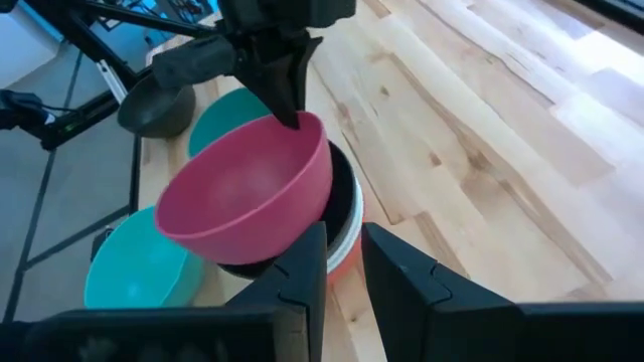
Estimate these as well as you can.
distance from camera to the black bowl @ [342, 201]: 27cm.
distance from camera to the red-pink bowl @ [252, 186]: 31cm.
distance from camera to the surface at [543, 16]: 45cm.
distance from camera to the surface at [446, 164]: 39cm.
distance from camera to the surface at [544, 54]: 42cm.
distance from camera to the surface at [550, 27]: 43cm.
